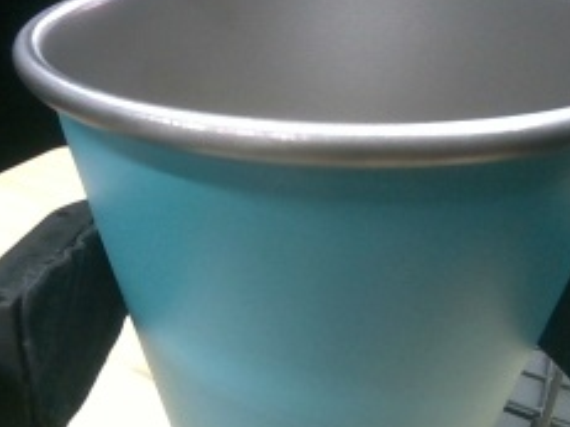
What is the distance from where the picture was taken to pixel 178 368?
2.89 inches

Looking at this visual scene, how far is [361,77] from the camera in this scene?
11.9 centimetres

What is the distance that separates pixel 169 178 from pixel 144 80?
0.051 m

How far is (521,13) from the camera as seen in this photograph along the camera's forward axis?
0.092 meters

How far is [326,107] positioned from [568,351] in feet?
0.227

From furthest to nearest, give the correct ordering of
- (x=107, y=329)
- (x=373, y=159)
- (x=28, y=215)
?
(x=28, y=215) → (x=107, y=329) → (x=373, y=159)

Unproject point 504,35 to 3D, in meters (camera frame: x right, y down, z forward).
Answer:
(0.039, -0.032, 0.095)

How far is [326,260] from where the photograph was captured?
0.051 meters

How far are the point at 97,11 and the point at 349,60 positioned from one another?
56 millimetres

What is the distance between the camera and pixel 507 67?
0.095 meters

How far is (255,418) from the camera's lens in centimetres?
7.0

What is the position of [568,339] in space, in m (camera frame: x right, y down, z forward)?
(0.045, 0.020, 0.087)

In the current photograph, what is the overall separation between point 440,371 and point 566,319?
1.43 inches

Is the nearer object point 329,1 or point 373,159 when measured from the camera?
point 373,159

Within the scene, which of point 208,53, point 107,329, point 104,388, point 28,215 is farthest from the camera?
point 28,215

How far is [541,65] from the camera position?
0.295ft

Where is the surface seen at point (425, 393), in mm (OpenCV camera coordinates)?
(17, 21, 65)

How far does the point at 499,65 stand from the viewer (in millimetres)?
96

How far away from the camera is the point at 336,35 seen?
0.118m

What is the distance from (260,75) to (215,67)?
0.012 meters

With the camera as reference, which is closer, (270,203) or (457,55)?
(270,203)
